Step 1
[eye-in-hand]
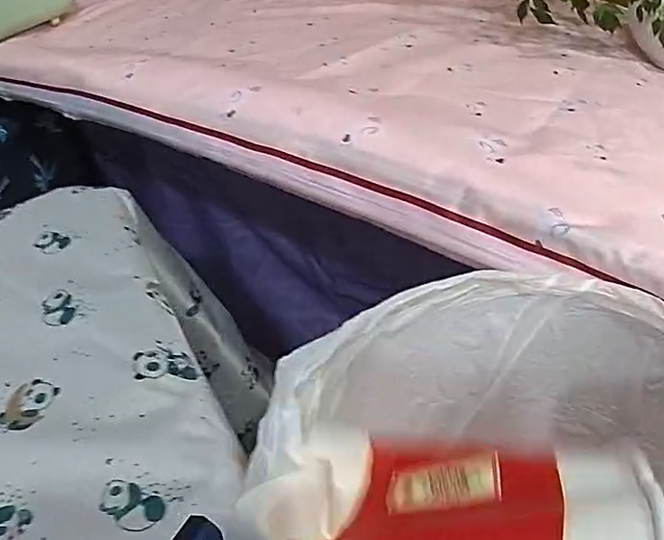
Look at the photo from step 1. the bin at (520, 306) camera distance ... 11.8 inches
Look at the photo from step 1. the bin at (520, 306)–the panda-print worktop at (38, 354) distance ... 10.3 inches
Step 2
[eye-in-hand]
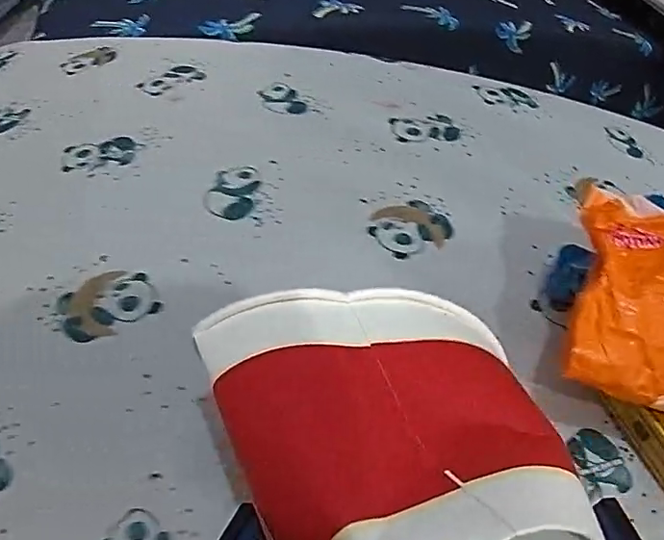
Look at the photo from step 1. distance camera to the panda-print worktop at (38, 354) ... 11.6 inches
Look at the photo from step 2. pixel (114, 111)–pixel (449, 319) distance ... 8.8 inches
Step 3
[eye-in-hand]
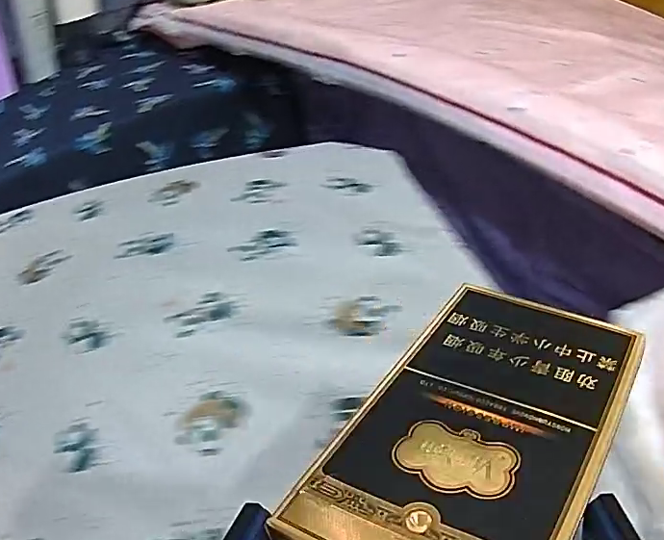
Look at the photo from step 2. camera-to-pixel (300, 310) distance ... 5.0 inches
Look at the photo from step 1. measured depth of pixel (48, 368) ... 11.3 inches
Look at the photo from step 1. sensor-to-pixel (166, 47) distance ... 24.1 inches
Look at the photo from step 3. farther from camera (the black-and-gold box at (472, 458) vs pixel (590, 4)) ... pixel (590, 4)
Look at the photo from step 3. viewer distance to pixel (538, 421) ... 4.7 inches
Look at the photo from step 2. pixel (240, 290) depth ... 7.8 inches
